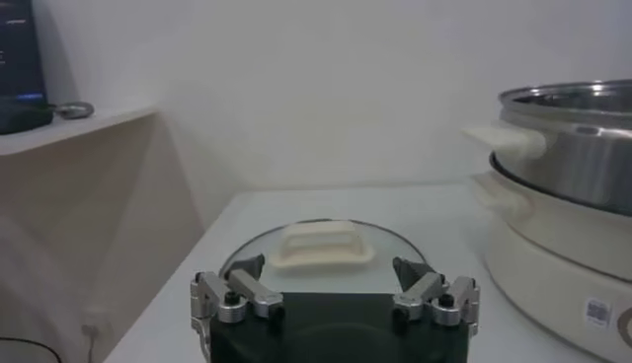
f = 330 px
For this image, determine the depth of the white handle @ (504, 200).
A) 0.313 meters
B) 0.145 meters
A
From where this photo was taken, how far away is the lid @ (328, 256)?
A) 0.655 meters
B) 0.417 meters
B
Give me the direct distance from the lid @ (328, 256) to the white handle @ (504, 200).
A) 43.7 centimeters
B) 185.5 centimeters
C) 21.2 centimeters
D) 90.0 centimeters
C
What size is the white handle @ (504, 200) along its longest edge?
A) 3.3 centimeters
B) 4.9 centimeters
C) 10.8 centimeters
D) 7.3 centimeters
D
